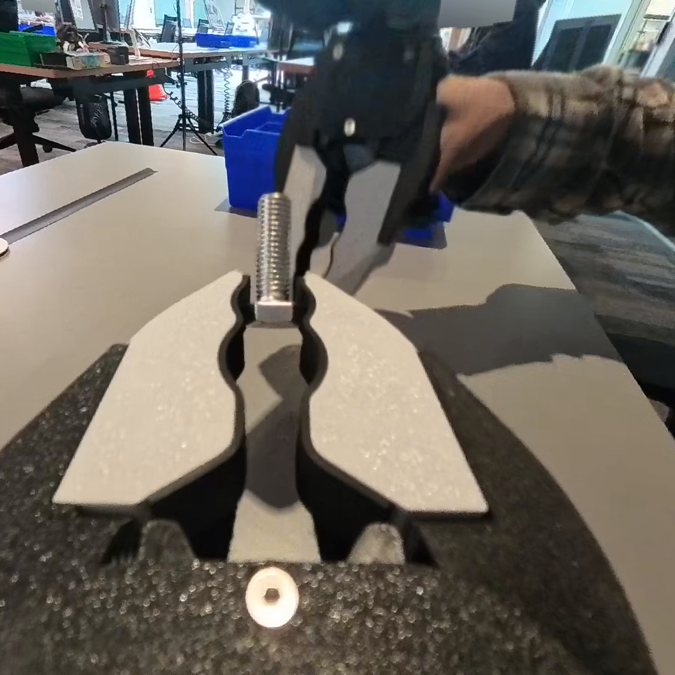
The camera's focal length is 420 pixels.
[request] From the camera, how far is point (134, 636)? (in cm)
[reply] around 4.5 centimetres
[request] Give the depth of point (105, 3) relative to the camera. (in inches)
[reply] around 110.0 inches
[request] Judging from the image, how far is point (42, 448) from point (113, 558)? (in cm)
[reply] around 2.4 centimetres
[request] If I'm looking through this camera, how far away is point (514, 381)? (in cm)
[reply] around 33.9 centimetres
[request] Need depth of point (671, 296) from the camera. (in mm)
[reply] around 2336 millimetres
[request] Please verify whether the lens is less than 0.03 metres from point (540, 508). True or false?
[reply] false
